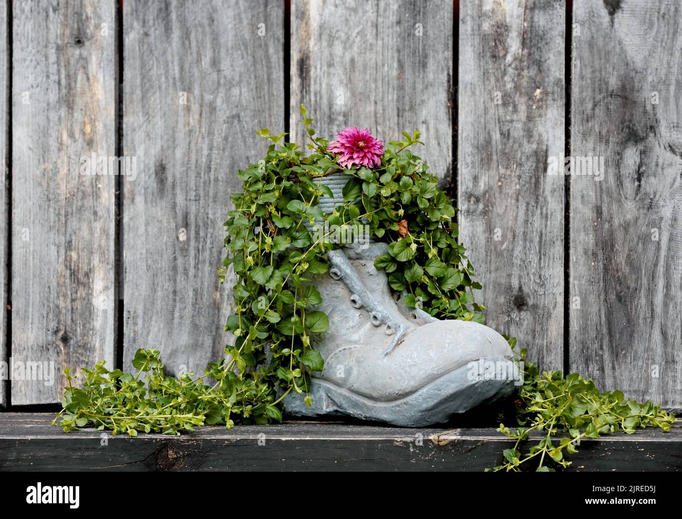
the boot sole at <406, 407> observed depth	44 inches.
the green leafy plant at <292, 311> real-world length	27 inches.
